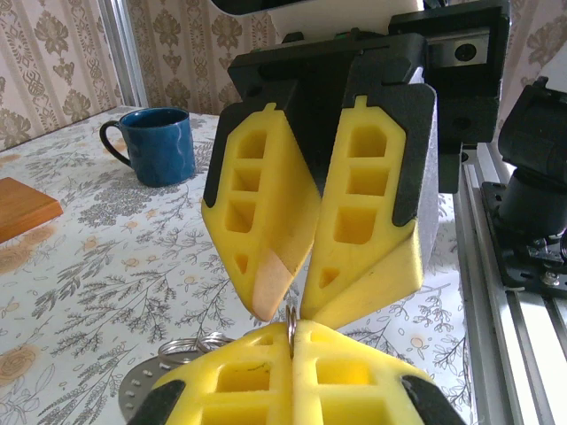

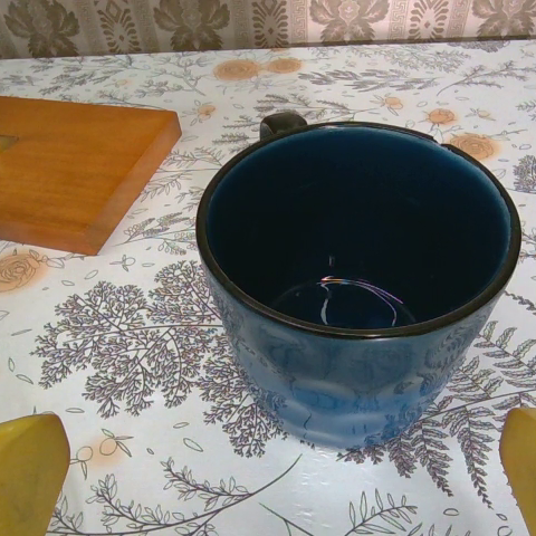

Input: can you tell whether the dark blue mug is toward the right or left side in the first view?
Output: left
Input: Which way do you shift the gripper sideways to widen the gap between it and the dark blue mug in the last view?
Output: left
